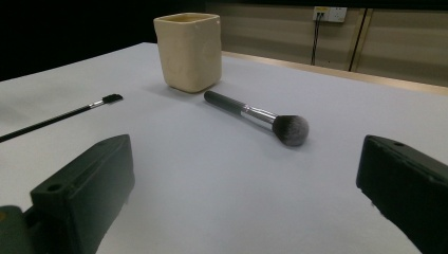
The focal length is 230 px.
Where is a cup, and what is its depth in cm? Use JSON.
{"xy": [187, 31], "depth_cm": 31.4}
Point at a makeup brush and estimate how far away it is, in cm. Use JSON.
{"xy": [288, 126], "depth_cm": 24.7}
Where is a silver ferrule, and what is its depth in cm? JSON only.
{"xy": [256, 114], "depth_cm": 28.3}
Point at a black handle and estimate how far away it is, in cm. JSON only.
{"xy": [230, 105], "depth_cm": 31.0}
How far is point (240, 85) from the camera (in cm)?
39.5
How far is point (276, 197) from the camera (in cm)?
19.7
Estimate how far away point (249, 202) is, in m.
0.194
